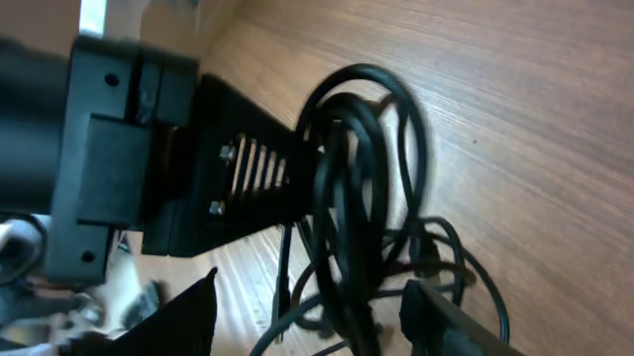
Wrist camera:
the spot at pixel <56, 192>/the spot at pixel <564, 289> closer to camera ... spot at pixel <56, 192>
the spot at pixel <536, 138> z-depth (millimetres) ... 296
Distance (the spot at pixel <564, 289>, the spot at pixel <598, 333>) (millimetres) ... 33
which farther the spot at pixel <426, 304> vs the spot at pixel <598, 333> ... spot at pixel <598, 333>
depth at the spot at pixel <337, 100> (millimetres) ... 124
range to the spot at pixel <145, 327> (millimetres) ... 63
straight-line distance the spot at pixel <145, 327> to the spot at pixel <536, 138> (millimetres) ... 341
